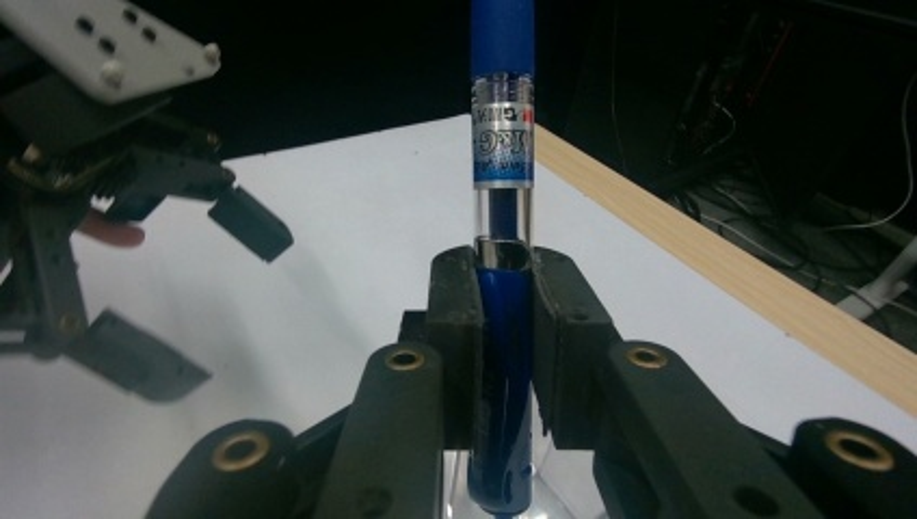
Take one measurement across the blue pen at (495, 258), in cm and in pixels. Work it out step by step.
Real size ≈ 1.0 cm
Edges: (476, 258), (528, 258)
Apparent size = 528 - 476 = 52 px
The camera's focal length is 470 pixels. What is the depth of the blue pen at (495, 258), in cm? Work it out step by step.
Distance from the camera = focal length × real size / apparent size = 470 × 1.0 / 52 = 9.0 cm
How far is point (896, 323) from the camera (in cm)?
123.1
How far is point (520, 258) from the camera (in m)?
0.094
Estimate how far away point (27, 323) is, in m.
0.150
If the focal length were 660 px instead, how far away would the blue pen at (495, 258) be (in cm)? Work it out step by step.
Distance from the camera = focal length × real size / apparent size = 660 × 1.0 / 52 = 12.7 cm
